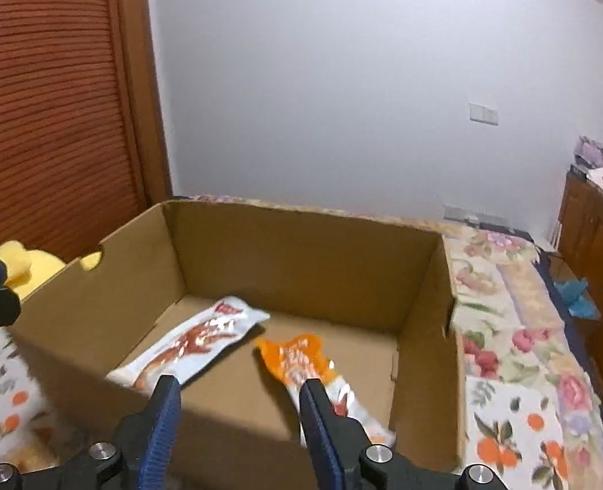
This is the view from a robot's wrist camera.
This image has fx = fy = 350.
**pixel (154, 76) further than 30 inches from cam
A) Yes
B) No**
A

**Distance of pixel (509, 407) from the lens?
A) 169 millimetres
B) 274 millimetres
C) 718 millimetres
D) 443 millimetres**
B

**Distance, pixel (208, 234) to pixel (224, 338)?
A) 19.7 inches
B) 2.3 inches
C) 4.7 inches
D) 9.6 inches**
C

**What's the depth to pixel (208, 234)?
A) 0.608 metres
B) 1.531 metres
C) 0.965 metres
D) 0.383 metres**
D

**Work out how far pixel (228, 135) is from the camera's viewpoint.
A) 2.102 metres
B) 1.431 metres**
A

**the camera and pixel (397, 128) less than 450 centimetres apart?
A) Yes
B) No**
A

